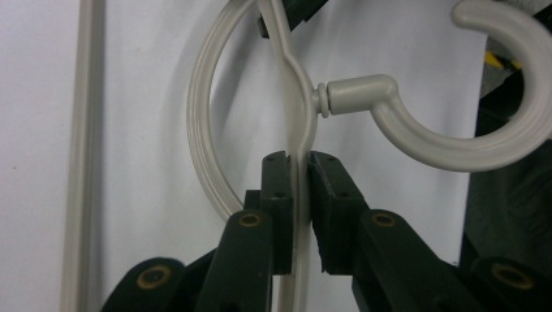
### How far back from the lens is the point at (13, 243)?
Looking through the camera, the point at (13, 243) is about 0.118 m away.

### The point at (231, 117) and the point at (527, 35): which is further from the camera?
Of the point at (231, 117) and the point at (527, 35), the one with the larger depth is the point at (231, 117).

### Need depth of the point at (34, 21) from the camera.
In camera coordinates, the point at (34, 21) has a depth of 0.137 m.

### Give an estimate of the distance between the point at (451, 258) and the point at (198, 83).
The distance from the point at (451, 258) to the point at (198, 83) is 0.161 m.

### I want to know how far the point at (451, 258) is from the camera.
Relative to the camera, the point at (451, 258) sits at a depth of 0.155 m.

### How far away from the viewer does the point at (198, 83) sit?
Seen from the camera, the point at (198, 83) lies at a depth of 0.127 m.

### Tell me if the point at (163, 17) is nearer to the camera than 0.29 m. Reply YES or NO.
YES

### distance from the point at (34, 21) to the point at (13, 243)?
The point at (13, 243) lies at a distance from the point at (34, 21) of about 0.105 m.

